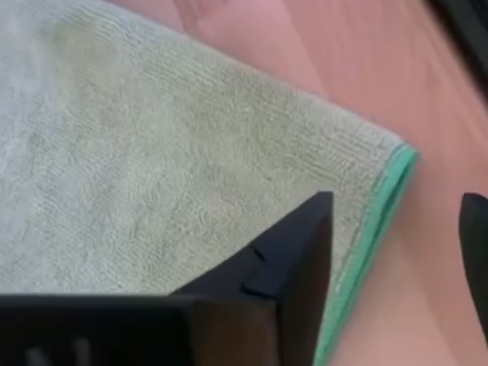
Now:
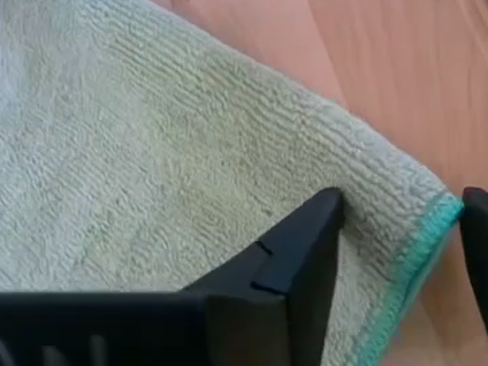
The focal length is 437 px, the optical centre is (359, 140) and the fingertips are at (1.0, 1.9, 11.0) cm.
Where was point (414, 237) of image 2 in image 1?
[384, 174]
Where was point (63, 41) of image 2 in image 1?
[105, 64]
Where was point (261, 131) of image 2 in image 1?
[262, 117]
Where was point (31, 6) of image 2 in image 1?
[77, 40]
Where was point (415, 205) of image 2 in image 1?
[382, 154]
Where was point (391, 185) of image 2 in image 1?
[363, 144]
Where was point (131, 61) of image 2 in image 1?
[160, 75]
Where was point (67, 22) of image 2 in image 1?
[108, 50]
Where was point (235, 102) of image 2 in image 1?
[243, 98]
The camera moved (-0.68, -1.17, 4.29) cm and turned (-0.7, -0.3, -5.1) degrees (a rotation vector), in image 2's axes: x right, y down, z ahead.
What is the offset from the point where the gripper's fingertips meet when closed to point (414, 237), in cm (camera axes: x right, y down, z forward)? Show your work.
Match in image 1: (384, 174)
Lens distortion: small
Corrected for the turn = (384, 174) rotated by (0.7, 0.3, 5.1) degrees = (383, 171)
Disparity in y = 171 - 237 = -66 px
Pixels from centre = 171 - 140 = 31 px
Depth = (focal length * move down - pixels from centre * move ahead) / disparity = (437 * (-1.17) - 31 * 4.29) / (-66) = (-511.29 - 132.99) / (-66) = -644.28 / (-66) = 9.8 cm
Right of the camera = (x - centre x) * depth / focal length = (414 - 359) * 9.8 / 437 = 1.2 cm
Down from the camera = (y - centre y) * depth / focal length = (237 - 140) * 9.8 / 437 = 2.2 cm
Offset = (right, down, depth) - fingertips = (1.2, 2.2, 9.8) - (1.0, 1.9, 11.0) = (0.2, 0.3, -1.2) cm
If I closed now, would that point be between the fingertips? yes
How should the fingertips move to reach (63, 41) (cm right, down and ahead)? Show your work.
Match in image 1: (105, 64)
Lens distortion: small
Corrected for the turn = (105, 64) rotated by (0.7, 0.3, 5.1) degrees = (115, 37)
Disparity in x = 115 - 63 = 52 px
Pixels from centre = 115 - 359 = -244 px
Depth = (focal length * move right - pixels from centre * move ahead) / disparity = (437 * (-0.68) - (-244) * 4.29) / 52 = (-297.16 - (-1046.76)) / 52 = 749.6 / 52 = 14.4 cm
Right of the camera ≈ -9.9 cm
Down from the camera ≈ -3.3 cm
Offset = (right, down, depth) - fingertips = (-9.9, -3.3, 14.4) - (1.0, 1.9, 11.0) = (-10.9, -5.2, 3.4) cm
If I closed now, would that point be between the fingertips? no
